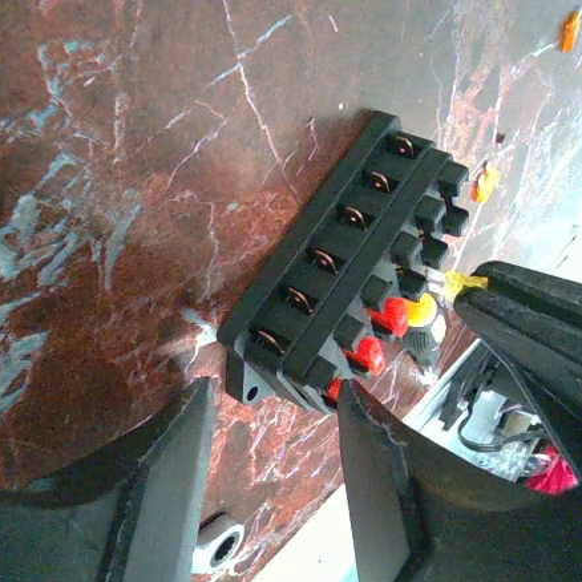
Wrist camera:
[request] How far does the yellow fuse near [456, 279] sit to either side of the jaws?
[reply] From here, 6.0cm to the right.
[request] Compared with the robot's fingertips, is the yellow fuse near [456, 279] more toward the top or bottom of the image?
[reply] The yellow fuse near [456, 279] is closer to the top edge than the robot's fingertips.
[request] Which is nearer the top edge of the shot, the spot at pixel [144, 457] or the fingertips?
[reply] The fingertips are nearer the top of the shot than the spot at pixel [144, 457].
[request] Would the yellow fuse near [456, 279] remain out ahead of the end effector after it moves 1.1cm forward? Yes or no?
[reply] yes
